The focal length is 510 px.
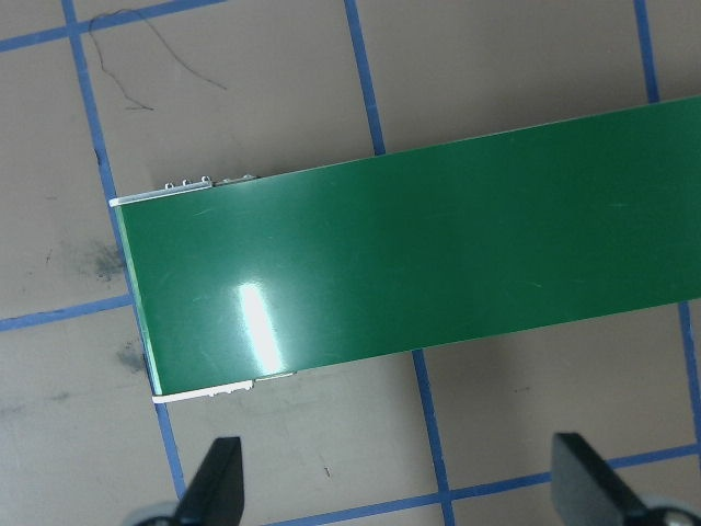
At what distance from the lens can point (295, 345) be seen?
1.283 feet

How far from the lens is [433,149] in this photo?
14.86 inches

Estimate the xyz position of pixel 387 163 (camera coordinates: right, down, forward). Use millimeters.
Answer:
(23, -72, 379)

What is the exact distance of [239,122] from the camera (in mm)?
446

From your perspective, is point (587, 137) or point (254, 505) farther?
point (254, 505)

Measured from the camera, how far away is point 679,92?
44.0 cm

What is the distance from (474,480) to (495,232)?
242mm

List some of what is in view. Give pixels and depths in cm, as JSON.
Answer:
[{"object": "green conveyor belt", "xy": [438, 252], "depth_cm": 38.5}]

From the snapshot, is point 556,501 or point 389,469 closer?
point 556,501

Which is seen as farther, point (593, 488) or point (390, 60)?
point (390, 60)

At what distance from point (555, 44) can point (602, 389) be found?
0.31m

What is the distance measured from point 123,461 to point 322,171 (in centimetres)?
33.3

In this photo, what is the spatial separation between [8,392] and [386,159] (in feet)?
1.34

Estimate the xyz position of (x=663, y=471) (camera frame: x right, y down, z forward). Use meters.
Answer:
(0.284, 0.197, 0.467)

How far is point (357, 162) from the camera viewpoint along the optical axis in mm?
379

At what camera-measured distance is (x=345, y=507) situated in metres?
0.47

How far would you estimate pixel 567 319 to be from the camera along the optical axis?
15.22 inches

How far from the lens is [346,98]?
1.454ft
